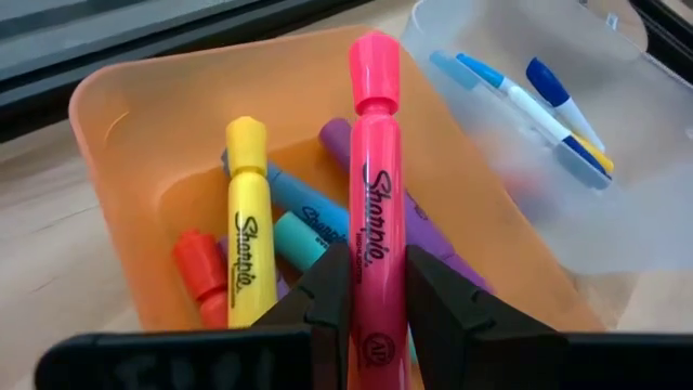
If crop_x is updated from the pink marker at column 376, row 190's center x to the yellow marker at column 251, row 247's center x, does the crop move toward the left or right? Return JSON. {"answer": "left"}
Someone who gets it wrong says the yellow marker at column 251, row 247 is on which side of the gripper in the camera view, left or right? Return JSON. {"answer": "right"}
